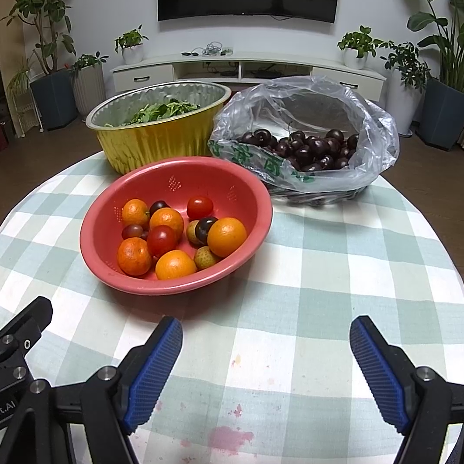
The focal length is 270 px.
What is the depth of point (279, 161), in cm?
30.2
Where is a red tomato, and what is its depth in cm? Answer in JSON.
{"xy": [161, 236], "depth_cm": 24.6}
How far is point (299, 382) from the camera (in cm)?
20.2
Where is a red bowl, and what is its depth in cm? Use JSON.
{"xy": [238, 195], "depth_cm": 30.1}
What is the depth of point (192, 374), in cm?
20.0
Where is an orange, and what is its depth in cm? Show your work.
Position in the image: (226, 234)
Edge pixels: (210, 249), (240, 222)
Size in the image = sqrt((240 - 210)**2 + (249 - 222)**2) = 40 px
Physical size ~ 3.7 cm
Distance = focal length * physical size / size in the image = 270 * 3.7 / 40 = 25.0 cm
